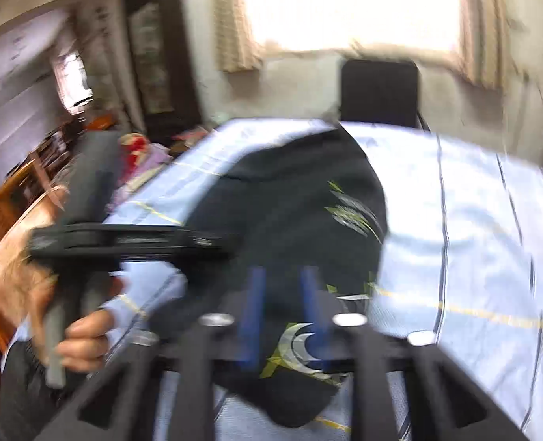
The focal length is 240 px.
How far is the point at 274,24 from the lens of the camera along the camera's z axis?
1.081 m

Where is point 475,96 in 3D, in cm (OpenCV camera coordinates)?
(101.3, -61.8, 76.6)

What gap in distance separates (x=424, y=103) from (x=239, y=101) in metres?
1.128

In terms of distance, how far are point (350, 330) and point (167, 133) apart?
1897 millimetres

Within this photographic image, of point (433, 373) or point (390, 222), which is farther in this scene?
point (390, 222)

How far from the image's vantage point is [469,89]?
76.7 cm

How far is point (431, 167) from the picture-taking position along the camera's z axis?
0.386 m

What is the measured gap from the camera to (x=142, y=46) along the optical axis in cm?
124.2

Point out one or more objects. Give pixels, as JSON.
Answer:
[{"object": "sweatshirt", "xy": [293, 208]}]

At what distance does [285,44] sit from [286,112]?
43.3 cm

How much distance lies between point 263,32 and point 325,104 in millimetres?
600

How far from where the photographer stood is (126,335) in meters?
0.229

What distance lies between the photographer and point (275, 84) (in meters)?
1.291

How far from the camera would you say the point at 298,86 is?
4.074ft

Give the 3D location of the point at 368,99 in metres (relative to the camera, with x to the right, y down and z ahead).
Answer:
(0.490, -0.614, 1.051)

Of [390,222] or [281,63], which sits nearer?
[390,222]

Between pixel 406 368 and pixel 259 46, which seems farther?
pixel 259 46

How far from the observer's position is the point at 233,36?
39.80 inches
